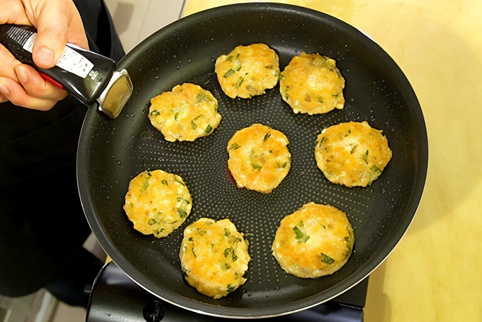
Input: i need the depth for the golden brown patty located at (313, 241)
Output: 0.420 m
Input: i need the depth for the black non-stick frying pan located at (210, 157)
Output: 0.468 m
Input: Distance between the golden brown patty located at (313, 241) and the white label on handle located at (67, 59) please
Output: 0.232 m
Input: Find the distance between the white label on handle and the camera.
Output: 0.398 m
